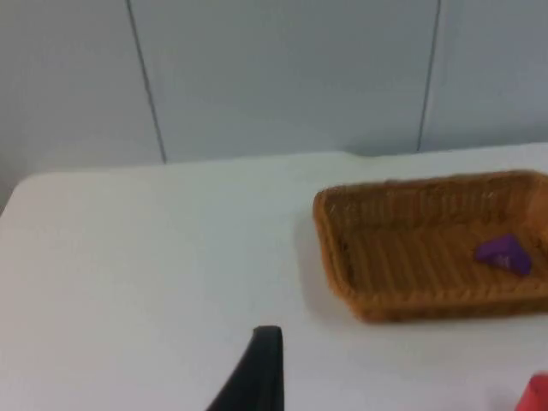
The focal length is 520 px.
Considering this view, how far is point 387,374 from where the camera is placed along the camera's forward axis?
50.9 centimetres

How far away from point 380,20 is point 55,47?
43.9cm

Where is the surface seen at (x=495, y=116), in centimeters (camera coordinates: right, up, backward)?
(34.3, 15.4, -83.3)

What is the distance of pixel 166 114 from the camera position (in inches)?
30.92

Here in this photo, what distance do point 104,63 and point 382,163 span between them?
0.429 meters

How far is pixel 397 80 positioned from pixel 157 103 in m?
0.355

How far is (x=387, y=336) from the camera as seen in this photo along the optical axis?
21.49 inches

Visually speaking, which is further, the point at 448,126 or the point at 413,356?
the point at 448,126

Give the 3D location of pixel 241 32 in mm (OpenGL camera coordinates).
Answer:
(-48, 247, -716)

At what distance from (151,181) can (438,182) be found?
16.15 inches

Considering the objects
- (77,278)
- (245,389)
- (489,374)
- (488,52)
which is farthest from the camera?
(488,52)

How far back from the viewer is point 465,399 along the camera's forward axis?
48.7 cm

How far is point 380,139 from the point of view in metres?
0.839

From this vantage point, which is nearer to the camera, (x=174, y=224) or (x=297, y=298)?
(x=297, y=298)

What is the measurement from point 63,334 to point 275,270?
240 mm

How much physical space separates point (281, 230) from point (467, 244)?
0.231 m

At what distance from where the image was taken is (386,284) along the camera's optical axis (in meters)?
0.590

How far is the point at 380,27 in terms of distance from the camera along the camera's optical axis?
725 mm

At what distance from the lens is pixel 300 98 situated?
0.783 metres

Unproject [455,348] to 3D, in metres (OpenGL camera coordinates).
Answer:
(0.180, -0.135, -0.532)

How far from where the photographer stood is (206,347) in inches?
21.24

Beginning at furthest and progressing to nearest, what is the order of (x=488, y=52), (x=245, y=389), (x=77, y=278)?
(x=488, y=52) > (x=77, y=278) > (x=245, y=389)

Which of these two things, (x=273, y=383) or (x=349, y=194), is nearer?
(x=273, y=383)
